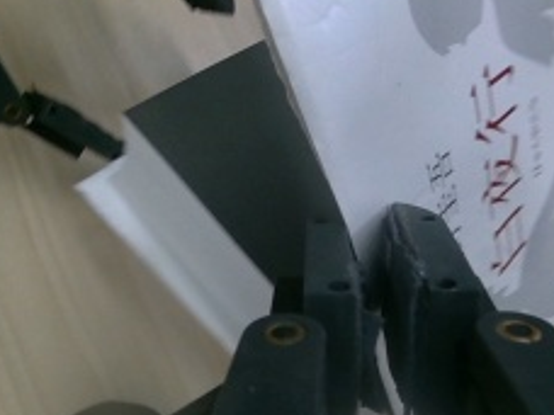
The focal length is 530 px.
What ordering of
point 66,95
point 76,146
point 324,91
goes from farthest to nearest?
point 66,95 > point 76,146 > point 324,91

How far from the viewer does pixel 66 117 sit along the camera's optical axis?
0.603ft

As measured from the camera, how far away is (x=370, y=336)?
9.6 centimetres

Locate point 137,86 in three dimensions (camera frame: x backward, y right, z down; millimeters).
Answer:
(-242, -61, -54)

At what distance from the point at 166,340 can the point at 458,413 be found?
0.483 feet

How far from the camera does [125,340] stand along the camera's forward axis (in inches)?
8.03

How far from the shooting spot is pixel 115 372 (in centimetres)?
20.0

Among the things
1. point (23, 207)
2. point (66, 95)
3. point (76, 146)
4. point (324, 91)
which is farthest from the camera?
point (66, 95)

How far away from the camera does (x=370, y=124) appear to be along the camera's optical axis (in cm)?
9.1

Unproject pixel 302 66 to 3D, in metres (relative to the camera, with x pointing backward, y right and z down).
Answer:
(-0.080, 0.004, -0.021)

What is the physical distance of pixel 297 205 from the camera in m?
0.167

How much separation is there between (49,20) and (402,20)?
0.206m

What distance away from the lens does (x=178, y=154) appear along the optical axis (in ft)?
0.545

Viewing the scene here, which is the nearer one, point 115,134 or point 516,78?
point 516,78

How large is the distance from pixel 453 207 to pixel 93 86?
176mm

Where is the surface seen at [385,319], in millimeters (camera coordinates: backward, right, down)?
(-97, 20, 21)

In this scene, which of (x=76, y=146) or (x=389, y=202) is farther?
(x=76, y=146)

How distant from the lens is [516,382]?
2.21 inches

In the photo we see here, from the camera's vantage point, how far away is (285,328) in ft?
0.232

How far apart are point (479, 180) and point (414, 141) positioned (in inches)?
1.59

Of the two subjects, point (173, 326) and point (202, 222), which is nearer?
point (202, 222)

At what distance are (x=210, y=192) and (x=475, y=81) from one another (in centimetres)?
8.5

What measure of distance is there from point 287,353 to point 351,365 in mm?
18
